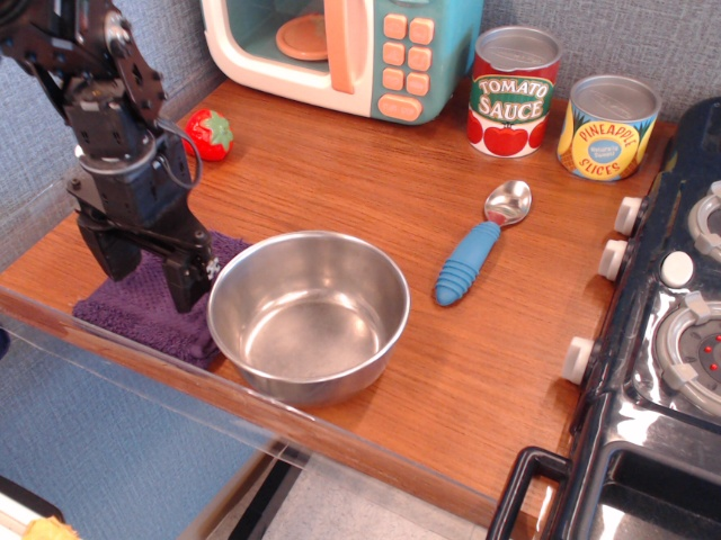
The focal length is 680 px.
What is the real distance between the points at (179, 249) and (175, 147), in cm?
5.8
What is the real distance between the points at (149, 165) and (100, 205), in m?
0.051
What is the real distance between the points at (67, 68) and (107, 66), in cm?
1.7
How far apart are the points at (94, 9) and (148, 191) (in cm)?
10.7
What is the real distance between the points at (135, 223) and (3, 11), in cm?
15.9
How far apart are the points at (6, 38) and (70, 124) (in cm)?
8.7
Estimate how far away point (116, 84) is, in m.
0.340
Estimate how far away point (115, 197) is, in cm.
37.4
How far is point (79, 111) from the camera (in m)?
0.333
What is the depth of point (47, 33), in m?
0.271
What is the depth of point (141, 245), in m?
0.410
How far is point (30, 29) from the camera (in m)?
0.260
